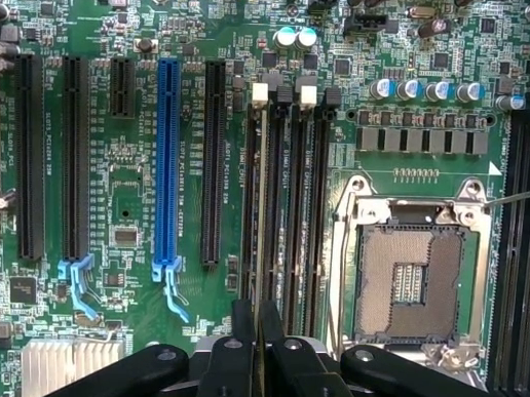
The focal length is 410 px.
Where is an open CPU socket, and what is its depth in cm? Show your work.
Pixel: (410, 280)
Endpoints: (330, 266), (487, 277)
Size in the image = √((487 - 330)² + (277 - 266)²) = 157 px
True size ≈ 8.0 cm
Distance = focal length × true size / size in the image = 410 × 8.0 / 157 = 20.9 cm
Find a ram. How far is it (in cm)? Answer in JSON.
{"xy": [256, 248], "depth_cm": 19.2}
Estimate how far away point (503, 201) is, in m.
0.18
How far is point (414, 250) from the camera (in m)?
0.19
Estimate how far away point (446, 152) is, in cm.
18.7
